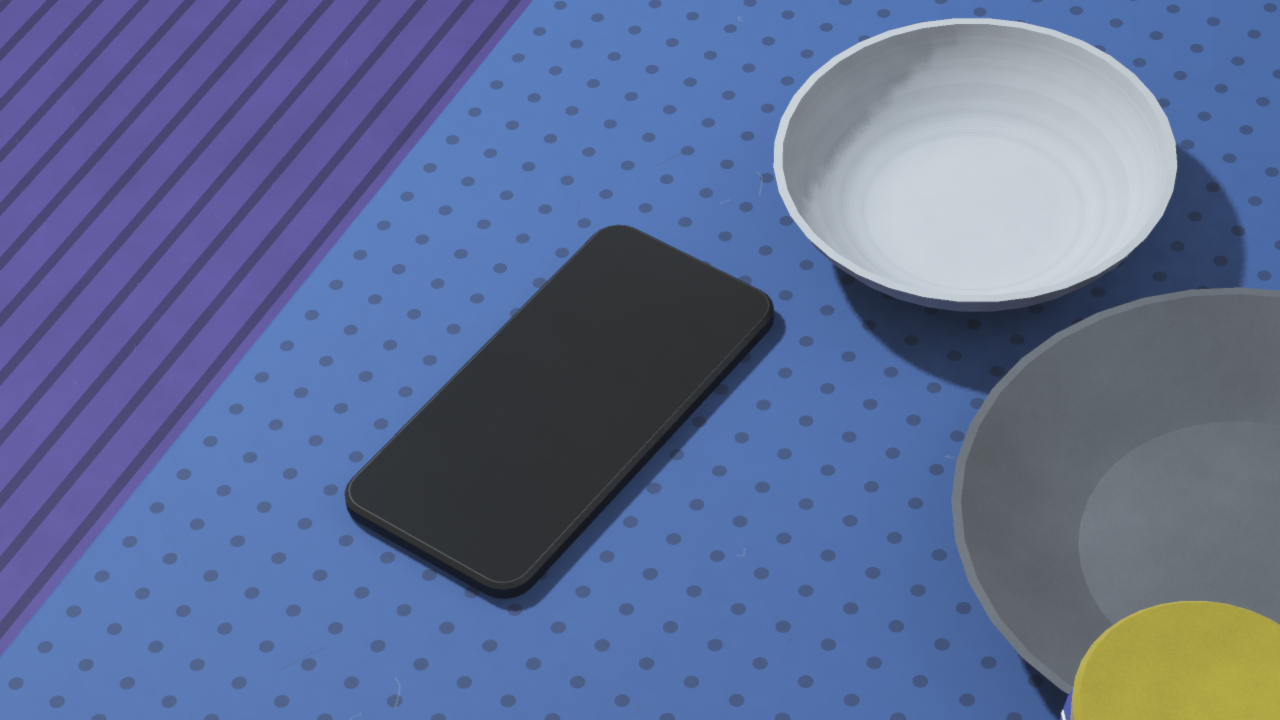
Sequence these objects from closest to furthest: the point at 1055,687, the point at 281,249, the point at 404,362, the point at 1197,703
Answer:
the point at 1197,703, the point at 1055,687, the point at 404,362, the point at 281,249

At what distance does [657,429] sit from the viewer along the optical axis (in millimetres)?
1094

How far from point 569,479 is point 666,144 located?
165 millimetres

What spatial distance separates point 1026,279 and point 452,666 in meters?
0.25

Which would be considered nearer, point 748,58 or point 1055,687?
point 1055,687

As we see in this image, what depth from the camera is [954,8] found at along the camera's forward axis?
123.4 cm

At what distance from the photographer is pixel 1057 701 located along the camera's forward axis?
1023 millimetres

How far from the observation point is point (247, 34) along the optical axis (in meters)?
2.16

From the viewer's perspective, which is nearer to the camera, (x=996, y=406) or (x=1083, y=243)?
(x=996, y=406)

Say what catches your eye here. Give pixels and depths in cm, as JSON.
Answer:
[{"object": "phone", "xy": [559, 410], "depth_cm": 110.2}]

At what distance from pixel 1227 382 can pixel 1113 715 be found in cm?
23.7

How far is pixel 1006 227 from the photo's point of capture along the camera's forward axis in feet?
3.78

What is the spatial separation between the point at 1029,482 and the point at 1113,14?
0.24 metres

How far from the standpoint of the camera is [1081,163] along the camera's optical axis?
3.829 ft

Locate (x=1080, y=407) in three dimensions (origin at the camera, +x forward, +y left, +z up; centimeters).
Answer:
(108.4, -14.4, -1.6)

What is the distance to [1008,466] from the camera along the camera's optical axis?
1.06 meters

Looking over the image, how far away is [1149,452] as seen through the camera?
1.08 metres

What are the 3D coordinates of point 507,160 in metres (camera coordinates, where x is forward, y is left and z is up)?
(1.193, 0.048, 0.072)
